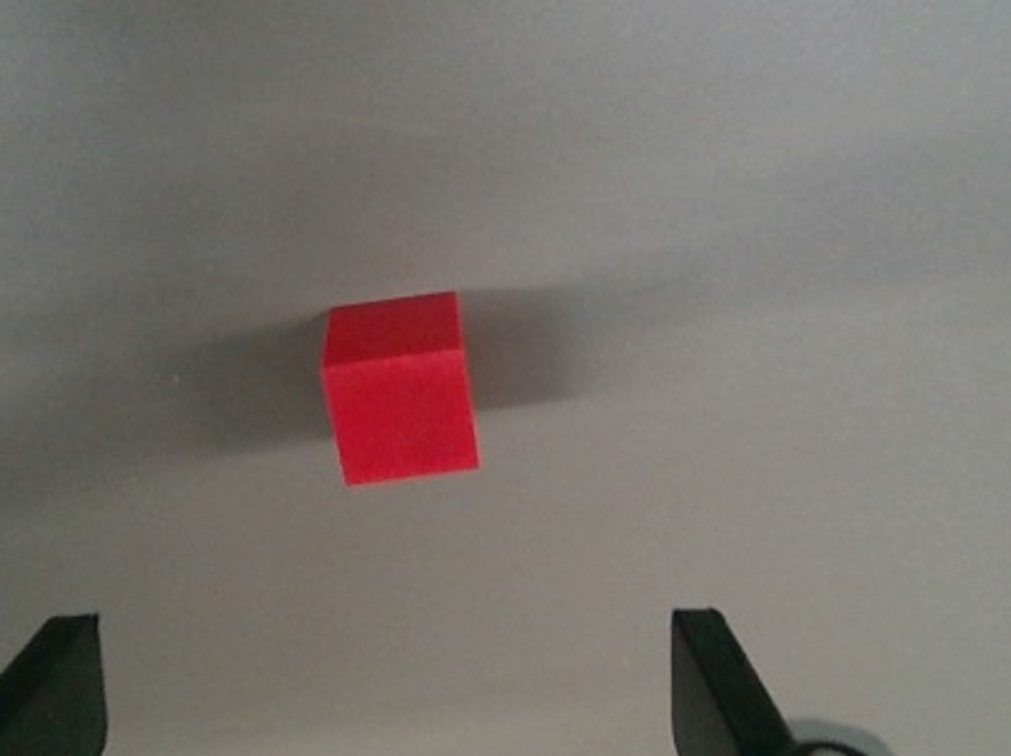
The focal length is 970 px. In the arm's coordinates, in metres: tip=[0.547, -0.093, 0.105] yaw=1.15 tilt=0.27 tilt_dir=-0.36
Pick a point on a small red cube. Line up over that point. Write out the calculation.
Small red cube: at (400, 400)
Going straight down, the gripper lands at: (398, 401)
Error right in the image ≈ 0.001 m
Error up in the image ≈ 0.000 m
Image right, in the arm's axes = (cos(yaw), sin(yaw)) = (cos(1.15), sin(1.15)) = (0.408, 0.913)
Image up, in the arm's axes = (-sin(yaw), cos(yaw)) = (-0.913, 0.408)
Move = error right × image right + error up × image up = 0.001 × (0.408, 0.913) + 0.000 × (-0.913, 0.408) = (0.000, 0.001) m
Target = tip + move = (0.547, -0.093) + (0.000, 0.001) = (0.547, -0.092) m
Distance to move = √(0.000² + 0.001²) = 0.001 m
Lined up already (within 0.02 m)? 0.001 < 0.02, so yes
